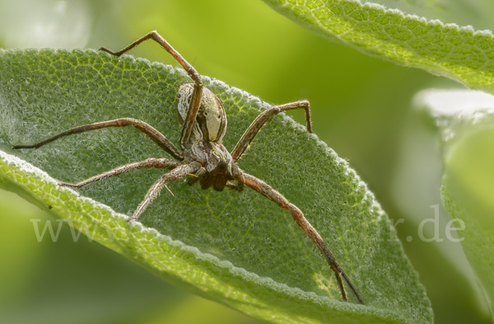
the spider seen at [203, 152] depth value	8.9 cm
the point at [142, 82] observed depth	7.0 cm
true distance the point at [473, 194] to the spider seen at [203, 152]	4.0 cm
